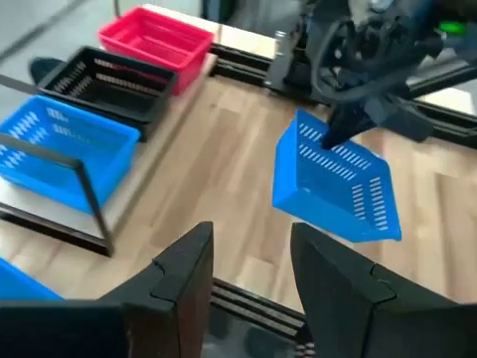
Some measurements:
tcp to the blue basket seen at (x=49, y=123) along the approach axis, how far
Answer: The remaining forward travel before the fingers are even with the blue basket seen at (x=49, y=123) is 0.336 m.
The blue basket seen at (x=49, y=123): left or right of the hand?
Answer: Compared with the jaws, the blue basket seen at (x=49, y=123) is off to the left.
